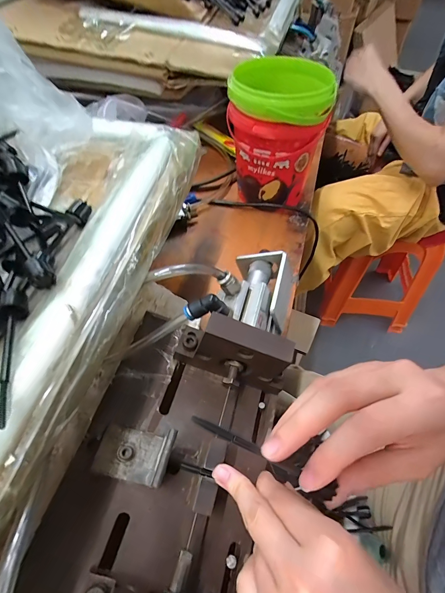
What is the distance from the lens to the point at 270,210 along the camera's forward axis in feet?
1.580

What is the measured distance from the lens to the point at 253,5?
0.663 metres

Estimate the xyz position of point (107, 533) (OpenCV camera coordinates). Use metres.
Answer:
(-0.079, 0.164, 0.191)

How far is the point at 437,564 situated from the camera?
0.807 feet

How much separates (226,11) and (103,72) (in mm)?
274

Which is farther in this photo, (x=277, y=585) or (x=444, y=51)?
(x=444, y=51)

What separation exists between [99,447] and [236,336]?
0.133m

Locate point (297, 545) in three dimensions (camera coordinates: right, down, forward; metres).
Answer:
(0.036, 0.120, 0.128)

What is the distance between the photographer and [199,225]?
18.28 inches

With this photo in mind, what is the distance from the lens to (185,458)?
0.752 feet

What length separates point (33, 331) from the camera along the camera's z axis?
0.174 meters

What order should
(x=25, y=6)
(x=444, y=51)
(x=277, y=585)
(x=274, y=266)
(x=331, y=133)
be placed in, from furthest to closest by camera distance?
(x=331, y=133) > (x=444, y=51) > (x=25, y=6) > (x=274, y=266) > (x=277, y=585)

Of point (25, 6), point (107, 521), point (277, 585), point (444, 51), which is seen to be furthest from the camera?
point (444, 51)

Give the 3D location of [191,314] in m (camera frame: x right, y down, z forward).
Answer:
(-0.024, 0.016, 0.234)

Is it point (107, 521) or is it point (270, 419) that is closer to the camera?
point (107, 521)

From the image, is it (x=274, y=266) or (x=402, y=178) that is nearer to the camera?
(x=274, y=266)

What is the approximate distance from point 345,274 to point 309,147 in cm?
72.5

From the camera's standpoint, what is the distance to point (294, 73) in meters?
0.441

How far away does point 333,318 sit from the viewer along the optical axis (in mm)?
1163

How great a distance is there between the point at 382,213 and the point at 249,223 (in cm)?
35.9

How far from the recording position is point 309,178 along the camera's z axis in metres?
0.555

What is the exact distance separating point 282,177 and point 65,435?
1.333ft

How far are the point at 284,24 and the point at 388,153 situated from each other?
18.09 inches
